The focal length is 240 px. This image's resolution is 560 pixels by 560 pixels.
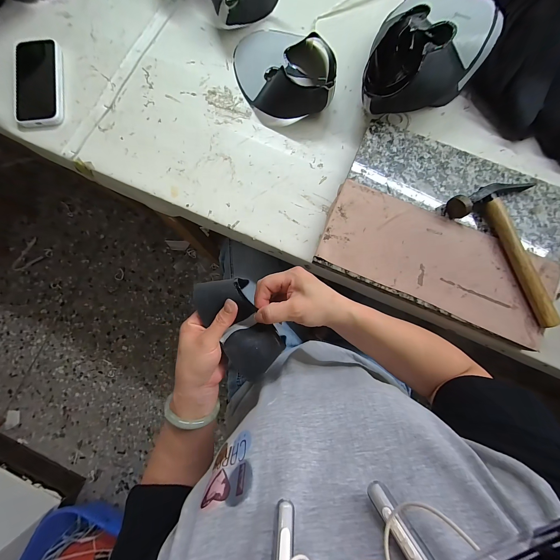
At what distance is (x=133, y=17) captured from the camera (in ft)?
1.565

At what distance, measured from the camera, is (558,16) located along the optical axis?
37.0 cm

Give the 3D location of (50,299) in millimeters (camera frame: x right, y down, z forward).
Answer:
(-1073, 89, 1140)

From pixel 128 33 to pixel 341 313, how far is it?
26.21 inches

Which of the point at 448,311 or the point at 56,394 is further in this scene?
the point at 56,394

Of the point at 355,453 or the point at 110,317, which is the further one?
the point at 110,317

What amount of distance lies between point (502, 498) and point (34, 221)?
1730mm

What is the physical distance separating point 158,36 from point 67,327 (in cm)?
120.1

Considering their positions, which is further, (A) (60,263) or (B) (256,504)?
(A) (60,263)

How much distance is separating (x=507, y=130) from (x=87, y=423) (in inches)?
65.40

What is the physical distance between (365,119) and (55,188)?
1436mm

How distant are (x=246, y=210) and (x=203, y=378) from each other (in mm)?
286

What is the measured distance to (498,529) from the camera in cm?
15.5

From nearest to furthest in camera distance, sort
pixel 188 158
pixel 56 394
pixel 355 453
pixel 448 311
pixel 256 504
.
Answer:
pixel 256 504 → pixel 355 453 → pixel 448 311 → pixel 188 158 → pixel 56 394

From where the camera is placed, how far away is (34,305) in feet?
3.722

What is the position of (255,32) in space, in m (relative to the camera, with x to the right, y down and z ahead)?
(-0.047, -0.479, 0.472)

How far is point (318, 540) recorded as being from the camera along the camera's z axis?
0.174 meters

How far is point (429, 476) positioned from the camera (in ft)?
0.621

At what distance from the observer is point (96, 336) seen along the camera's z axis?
3.651ft

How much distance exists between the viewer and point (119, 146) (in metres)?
0.453

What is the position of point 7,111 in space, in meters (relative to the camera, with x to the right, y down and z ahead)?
(-0.504, -0.312, 0.452)

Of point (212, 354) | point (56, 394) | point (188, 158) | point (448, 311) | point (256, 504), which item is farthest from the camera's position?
point (56, 394)

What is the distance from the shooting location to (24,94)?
455mm
